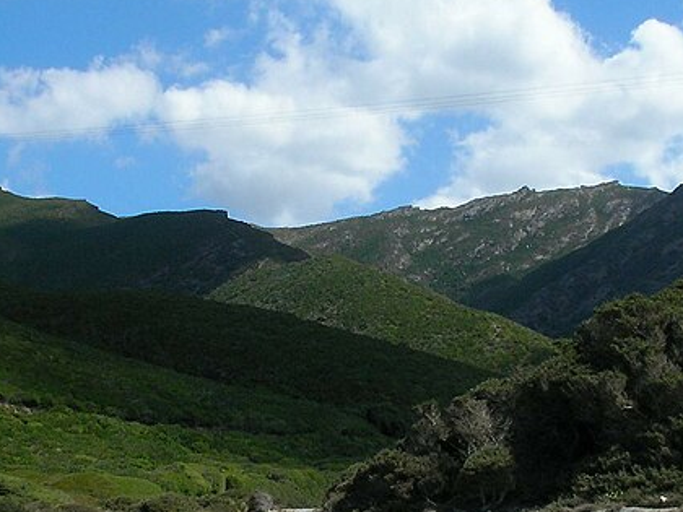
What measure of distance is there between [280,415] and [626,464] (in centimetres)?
3999

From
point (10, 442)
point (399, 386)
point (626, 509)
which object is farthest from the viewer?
point (399, 386)

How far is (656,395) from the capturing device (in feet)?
61.8

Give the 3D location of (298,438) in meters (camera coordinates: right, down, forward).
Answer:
(-2.24, 9.49, 53.63)

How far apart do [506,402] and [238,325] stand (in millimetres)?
57828

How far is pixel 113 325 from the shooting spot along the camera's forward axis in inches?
2965

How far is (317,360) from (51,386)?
23.7 meters

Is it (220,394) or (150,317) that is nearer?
(220,394)

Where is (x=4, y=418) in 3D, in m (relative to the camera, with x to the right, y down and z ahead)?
(-14.66, 7.07, 44.44)

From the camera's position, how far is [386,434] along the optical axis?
193ft

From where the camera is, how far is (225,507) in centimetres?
3538

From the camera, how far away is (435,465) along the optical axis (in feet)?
72.8

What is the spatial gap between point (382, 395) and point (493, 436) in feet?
146

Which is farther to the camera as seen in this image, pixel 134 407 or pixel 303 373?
pixel 303 373

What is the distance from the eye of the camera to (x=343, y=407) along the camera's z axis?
6371 centimetres

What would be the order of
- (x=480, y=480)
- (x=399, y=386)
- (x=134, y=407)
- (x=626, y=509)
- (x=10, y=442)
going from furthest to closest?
(x=399, y=386) > (x=134, y=407) > (x=10, y=442) > (x=480, y=480) > (x=626, y=509)

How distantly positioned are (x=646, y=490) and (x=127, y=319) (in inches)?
2506

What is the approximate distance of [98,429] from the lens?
4691cm

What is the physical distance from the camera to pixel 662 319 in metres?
21.2

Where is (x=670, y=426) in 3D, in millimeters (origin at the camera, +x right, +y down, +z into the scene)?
(5791, 3015, 18361)

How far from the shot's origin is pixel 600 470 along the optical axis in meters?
18.7

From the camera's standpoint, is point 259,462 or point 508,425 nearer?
point 508,425

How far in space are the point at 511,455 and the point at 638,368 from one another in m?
2.94
